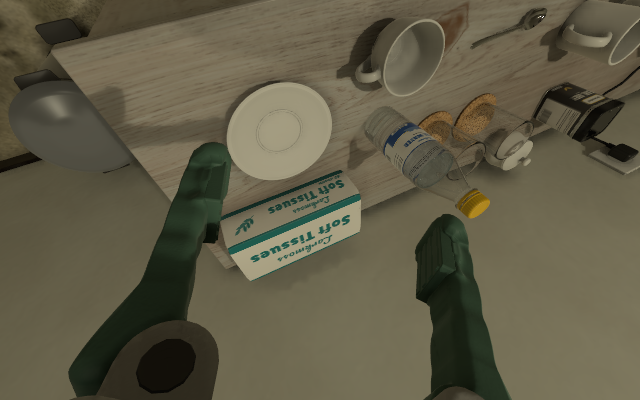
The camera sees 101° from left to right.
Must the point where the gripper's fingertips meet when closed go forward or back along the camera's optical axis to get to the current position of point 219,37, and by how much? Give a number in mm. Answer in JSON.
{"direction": "forward", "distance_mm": 143}

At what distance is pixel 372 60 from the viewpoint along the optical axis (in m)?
0.334

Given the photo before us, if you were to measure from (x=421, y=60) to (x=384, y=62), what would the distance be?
8.5 cm

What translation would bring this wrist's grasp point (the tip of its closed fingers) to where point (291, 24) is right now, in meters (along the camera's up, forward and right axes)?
(0.198, 0.163, -0.037)

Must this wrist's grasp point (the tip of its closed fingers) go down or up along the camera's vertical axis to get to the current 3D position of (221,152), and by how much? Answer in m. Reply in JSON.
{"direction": "up", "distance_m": 0.022}

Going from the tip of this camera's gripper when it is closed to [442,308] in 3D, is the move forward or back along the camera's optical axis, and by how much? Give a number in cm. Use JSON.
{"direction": "back", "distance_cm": 3.9}

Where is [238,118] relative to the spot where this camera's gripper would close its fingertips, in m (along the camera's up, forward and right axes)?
(0.101, 0.191, -0.105)

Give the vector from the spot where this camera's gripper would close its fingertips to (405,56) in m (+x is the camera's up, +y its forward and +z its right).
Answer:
(0.200, 0.234, 0.113)

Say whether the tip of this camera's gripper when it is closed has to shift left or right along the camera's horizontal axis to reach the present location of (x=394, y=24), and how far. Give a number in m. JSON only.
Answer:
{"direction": "right", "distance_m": 0.081}

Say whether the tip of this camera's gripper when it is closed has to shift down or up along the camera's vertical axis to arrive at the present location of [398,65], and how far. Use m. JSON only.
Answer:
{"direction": "up", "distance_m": 0.190}

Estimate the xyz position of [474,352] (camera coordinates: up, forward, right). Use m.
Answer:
(-0.043, 0.075, 0.043)

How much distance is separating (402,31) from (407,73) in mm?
86

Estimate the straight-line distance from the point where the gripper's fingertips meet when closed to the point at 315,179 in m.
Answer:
0.344

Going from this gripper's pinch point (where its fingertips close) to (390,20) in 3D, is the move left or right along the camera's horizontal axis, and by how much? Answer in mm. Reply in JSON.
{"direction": "right", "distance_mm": 85}

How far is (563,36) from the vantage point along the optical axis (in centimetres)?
45.9

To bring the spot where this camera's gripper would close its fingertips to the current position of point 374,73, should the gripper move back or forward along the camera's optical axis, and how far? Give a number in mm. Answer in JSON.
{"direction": "forward", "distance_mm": 183}

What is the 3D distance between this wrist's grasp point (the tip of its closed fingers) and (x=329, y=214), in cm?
31.1

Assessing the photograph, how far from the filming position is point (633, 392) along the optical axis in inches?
14.63

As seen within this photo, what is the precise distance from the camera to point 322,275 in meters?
0.535

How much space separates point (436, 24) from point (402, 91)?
3.14 inches
